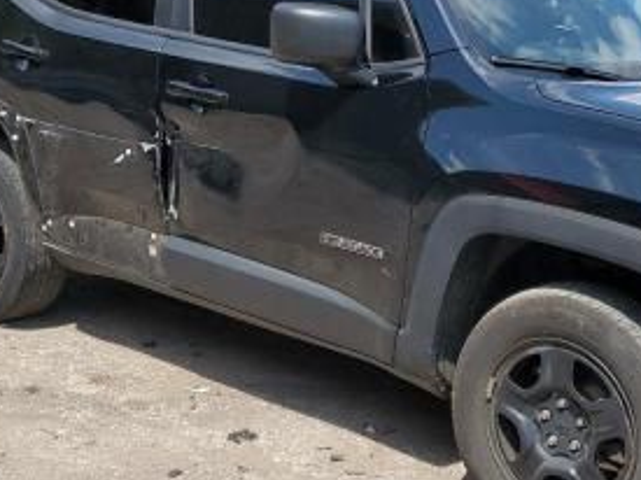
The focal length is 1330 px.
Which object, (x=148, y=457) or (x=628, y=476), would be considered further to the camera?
(x=148, y=457)

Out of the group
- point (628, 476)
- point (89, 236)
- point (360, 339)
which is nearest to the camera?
point (628, 476)

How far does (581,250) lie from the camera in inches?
141

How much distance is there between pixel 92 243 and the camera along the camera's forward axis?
5.12 m

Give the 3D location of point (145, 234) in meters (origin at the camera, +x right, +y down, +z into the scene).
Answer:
(-0.62, -0.02, 4.88)

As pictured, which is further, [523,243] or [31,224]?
[31,224]

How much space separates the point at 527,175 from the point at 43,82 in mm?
2254

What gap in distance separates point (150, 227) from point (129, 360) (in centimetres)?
77

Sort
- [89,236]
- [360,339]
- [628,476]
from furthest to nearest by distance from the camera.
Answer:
1. [89,236]
2. [360,339]
3. [628,476]

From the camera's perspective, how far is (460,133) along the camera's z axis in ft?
12.8

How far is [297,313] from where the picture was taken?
4397mm

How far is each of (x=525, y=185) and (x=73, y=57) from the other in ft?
6.82

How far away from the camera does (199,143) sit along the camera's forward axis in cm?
461

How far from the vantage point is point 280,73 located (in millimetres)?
4340

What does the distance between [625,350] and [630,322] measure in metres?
0.08

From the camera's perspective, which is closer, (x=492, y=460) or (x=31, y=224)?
(x=492, y=460)

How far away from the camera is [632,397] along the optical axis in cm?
352

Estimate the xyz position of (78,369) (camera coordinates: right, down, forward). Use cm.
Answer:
(-92, 50, 529)

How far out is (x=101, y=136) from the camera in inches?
195

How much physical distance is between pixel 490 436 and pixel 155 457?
1.20 meters

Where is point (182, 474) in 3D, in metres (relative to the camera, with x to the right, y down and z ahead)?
(-0.43, 0.75, 4.37)

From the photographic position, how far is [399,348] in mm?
4124

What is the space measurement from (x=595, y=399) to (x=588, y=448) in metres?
0.14
